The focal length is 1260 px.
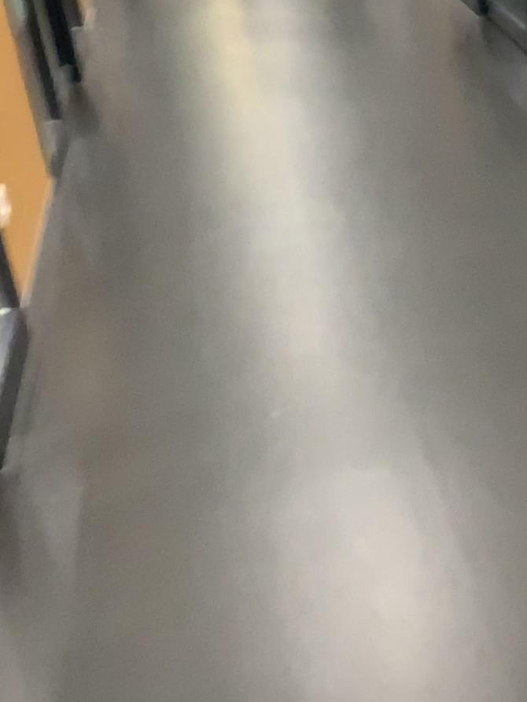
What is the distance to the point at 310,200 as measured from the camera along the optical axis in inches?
153

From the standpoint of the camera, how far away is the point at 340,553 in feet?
7.54

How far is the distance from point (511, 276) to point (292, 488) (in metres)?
1.00

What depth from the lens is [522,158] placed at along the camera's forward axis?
12.9 ft

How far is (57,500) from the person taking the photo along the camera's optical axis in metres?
2.62

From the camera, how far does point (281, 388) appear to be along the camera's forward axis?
286 centimetres

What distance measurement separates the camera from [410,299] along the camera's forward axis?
3.15 metres

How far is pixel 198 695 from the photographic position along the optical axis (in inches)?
80.2

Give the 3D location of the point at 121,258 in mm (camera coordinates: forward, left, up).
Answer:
(3707, 412, 270)

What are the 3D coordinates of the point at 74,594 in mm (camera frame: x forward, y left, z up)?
(2323, 341, -442)

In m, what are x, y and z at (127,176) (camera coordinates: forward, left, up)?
(4.33, 0.46, 0.60)

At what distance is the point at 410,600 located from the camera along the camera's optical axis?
2.15 metres

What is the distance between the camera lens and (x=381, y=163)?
4052 millimetres
